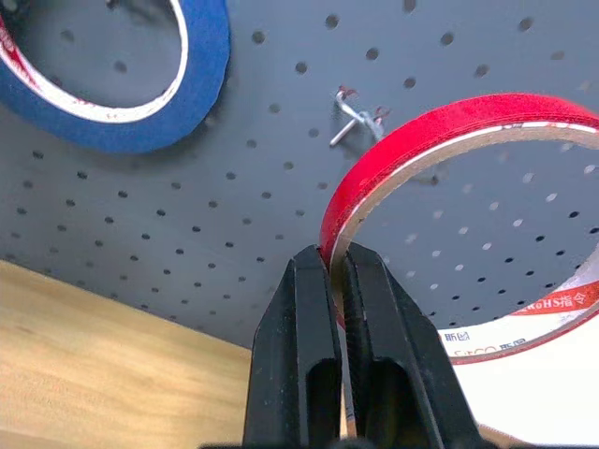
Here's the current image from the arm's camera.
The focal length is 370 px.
Of pixel [311, 124] and pixel [221, 350], which one is farther from the camera? Use a full sentence.
Answer: Given pixel [221, 350] and pixel [311, 124], the farther one from the lens is pixel [221, 350].
Which one is closer up, pixel [22, 397] or pixel [129, 361]? Use a full sentence.
Answer: Measured from the camera, the closer of pixel [22, 397] and pixel [129, 361] is pixel [22, 397].
Which is the more distant of pixel [165, 369] and pixel [438, 369]? Use a full sentence.
Answer: Of the two, pixel [165, 369] and pixel [438, 369], the farther is pixel [165, 369].
Please report the distance between the lens and pixel [222, 379]. (in centimetres) Use a full sentence.
Answer: Relative to the camera, pixel [222, 379] sits at a depth of 30.1 cm.
How much is the distance from pixel [222, 379] to pixel [311, 124] (centimetres)? Tell me briefly.
Answer: Straight-line distance, pixel [222, 379] to pixel [311, 124]: 21.9 cm.
